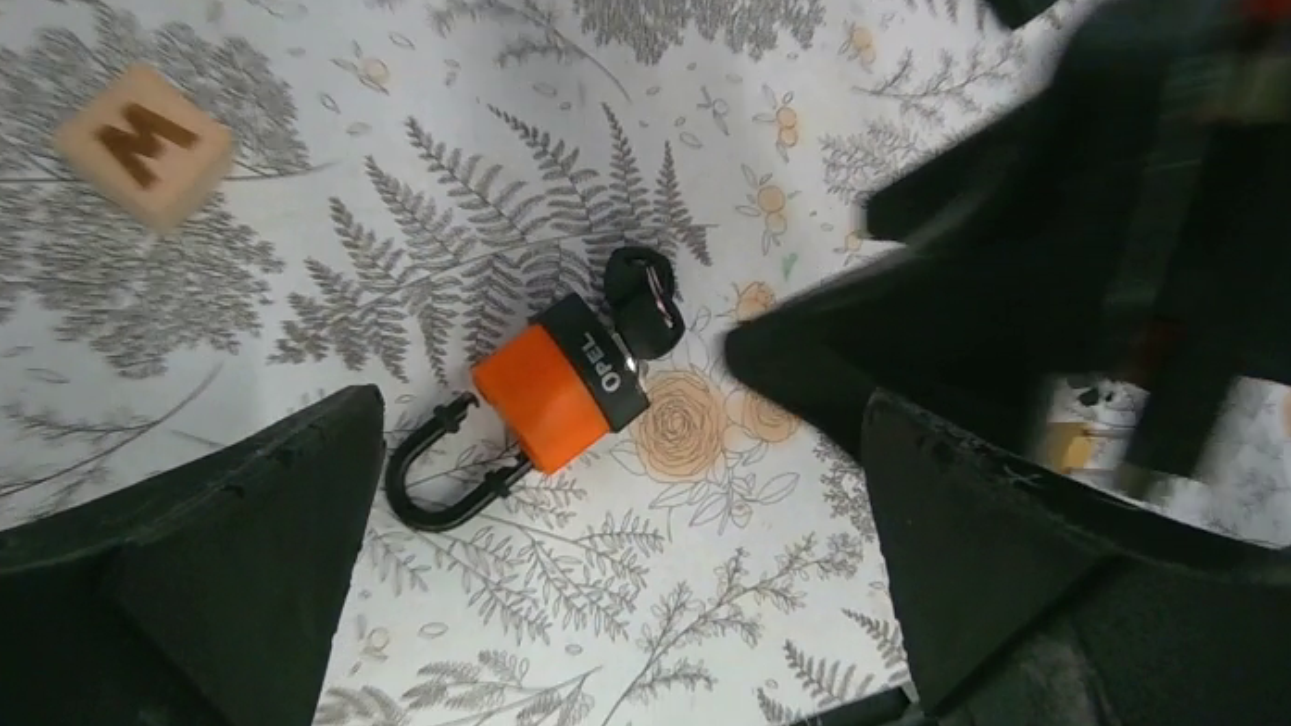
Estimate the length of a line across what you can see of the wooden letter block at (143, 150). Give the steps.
True span ~ 3.1 cm
Endpoints: (107, 194), (186, 99)
Span in pixels = sqrt((186 - 107)**2 + (194 - 99)**2) = 124 px
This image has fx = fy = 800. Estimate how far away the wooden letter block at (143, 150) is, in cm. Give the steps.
Distance = focal length * true span / span in pixels = 800 * 3.1 / 124 = 20.0 cm
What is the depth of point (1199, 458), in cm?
13.5
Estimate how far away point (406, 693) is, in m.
0.24
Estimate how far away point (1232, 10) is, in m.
0.10
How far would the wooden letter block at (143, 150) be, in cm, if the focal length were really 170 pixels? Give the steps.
Distance = focal length * true span / span in pixels = 170 * 3.1 / 124 = 4.2 cm
